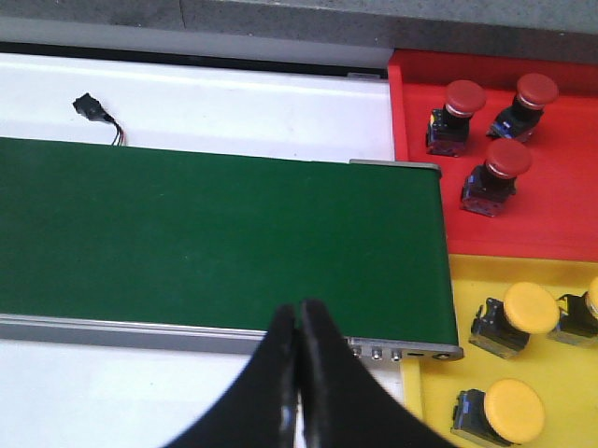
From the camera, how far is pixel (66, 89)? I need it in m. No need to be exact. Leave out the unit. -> 0.51
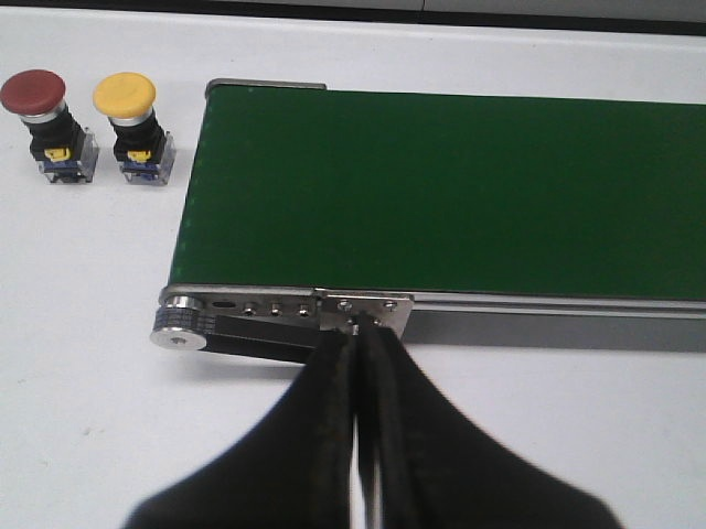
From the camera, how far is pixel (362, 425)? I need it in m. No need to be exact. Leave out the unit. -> 0.10
